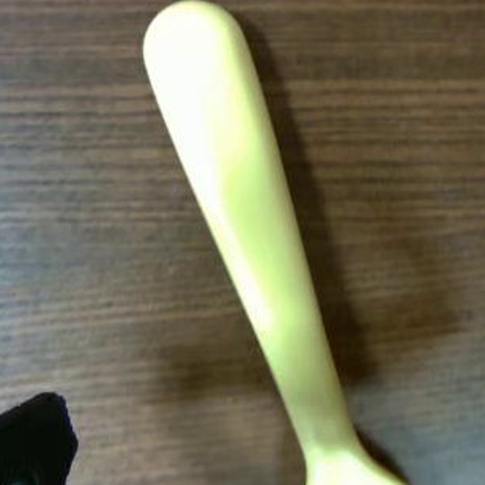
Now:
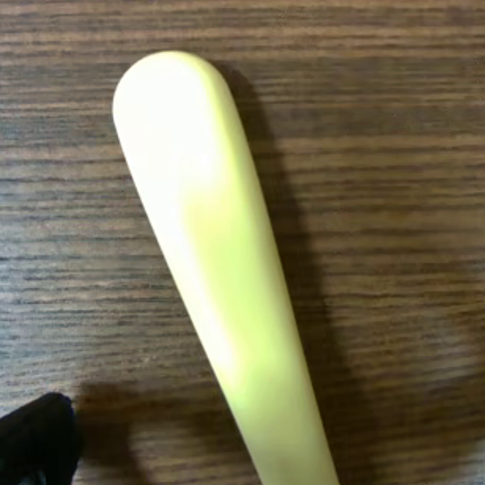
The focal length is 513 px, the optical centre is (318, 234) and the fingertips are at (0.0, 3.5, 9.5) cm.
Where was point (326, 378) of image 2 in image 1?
[326, 289]
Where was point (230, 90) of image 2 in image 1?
[246, 40]
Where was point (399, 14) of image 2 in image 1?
out of view
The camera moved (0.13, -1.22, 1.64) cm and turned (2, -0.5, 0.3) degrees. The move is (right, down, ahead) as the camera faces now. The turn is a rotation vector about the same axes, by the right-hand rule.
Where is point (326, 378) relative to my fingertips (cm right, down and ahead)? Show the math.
Match in image 1: (326, 289)
Lens distortion: small
With the camera's turn undone = (326, 289) rotated by (-2, 0.5, -0.3) degrees = (331, 307)
Disparity in y = 307 - 378 = -71 px
Pixels from centre = 307 - 234 = 73 px
Depth = (focal length * move down - pixels from centre * move ahead) / disparity = (513 * (-1.22) - 73 * 1.64) / (-71) = (-625.86 - 119.72) / (-71) = -745.58 / (-71) = 10.5 cm
Right of the camera = (x - centre x) * depth / focal length = (326 - 318) * 10.5 / 513 = 0.2 cm
Down from the camera = (y - centre y) * depth / focal length = (378 - 234) * 10.5 / 513 = 2.9 cm
From the fingertips = (right, down, depth) - fingertips = (0.2, 2.9, 10.5) - (0.0, 3.5, 9.5) = (0.2, -0.6, 1.0) cm
Between the fingers? maybe
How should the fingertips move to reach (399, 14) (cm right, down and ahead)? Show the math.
Match in image 1: out of view, so can't triangulate
Depth ≈ 10.6 cm
Right of the camera = (x - centre x) * depth / focal length = (399 - 318) * 10.6 / 513 = 1.7 cm
Down from the camera = (y - centre y) * depth / focal length = (14 - 234) * 10.6 / 513 = -4.5 cm
From the fingertips = (right, down, depth) - fingertips = (1.7, -4.5, 10.6) - (0.0, 3.5, 9.5) = (1.7, -8.0, 1.1) cm
Between the fingers? no
